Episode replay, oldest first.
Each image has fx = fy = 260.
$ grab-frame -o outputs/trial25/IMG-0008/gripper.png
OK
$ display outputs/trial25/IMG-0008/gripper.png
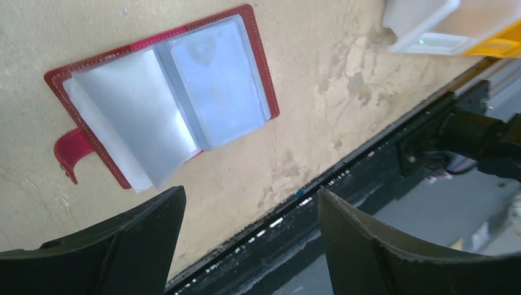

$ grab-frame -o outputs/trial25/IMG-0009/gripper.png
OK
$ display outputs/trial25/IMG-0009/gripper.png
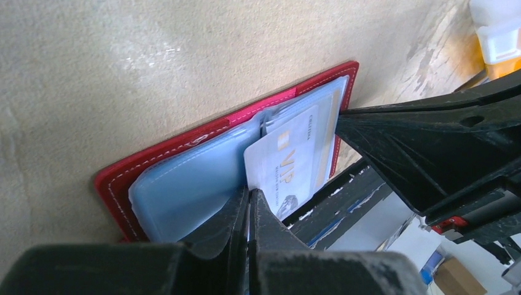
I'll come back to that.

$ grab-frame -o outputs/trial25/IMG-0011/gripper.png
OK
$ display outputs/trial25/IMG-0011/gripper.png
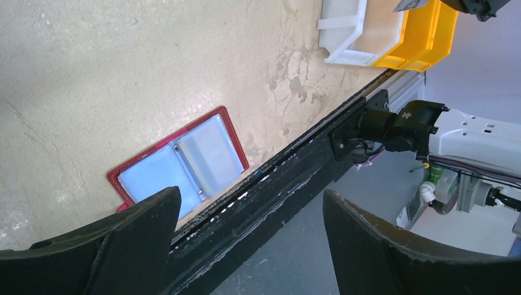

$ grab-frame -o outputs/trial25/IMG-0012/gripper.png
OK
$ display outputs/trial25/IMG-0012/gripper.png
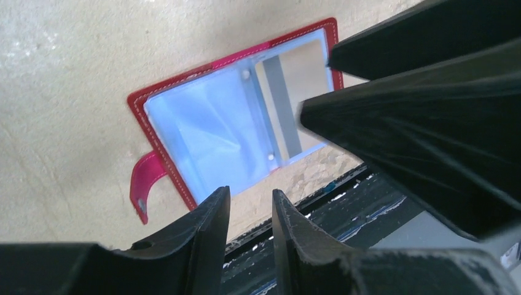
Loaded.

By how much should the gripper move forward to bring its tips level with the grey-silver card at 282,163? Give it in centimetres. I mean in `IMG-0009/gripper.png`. 1.9 cm from the fingertips.
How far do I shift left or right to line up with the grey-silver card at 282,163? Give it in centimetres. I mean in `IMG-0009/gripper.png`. It comes to 1.9 cm right.
